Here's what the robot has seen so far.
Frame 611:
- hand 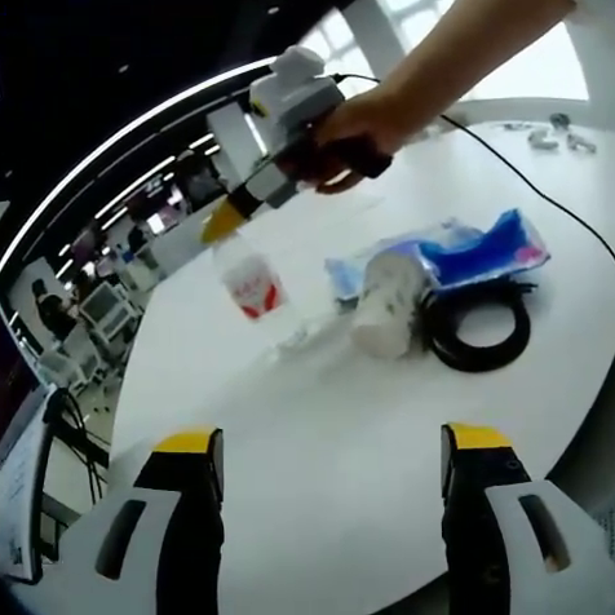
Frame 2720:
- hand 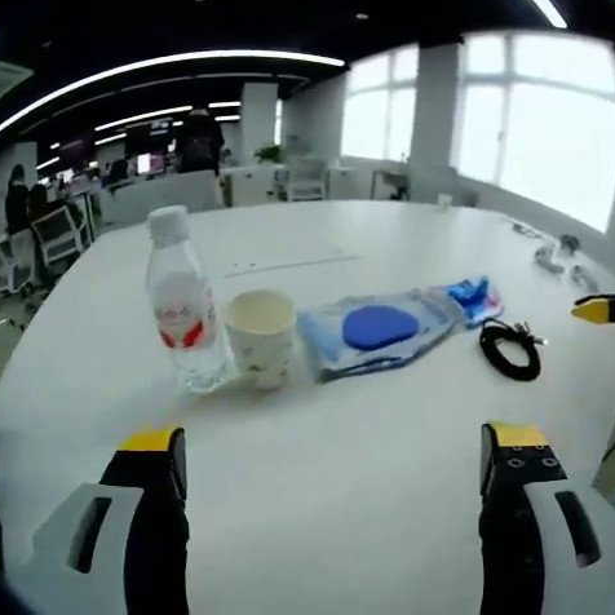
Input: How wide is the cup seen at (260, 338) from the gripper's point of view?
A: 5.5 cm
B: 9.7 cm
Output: A
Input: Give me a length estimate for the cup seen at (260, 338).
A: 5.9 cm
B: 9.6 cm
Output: B
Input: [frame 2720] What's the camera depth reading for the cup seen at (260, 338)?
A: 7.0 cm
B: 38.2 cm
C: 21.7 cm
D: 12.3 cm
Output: C
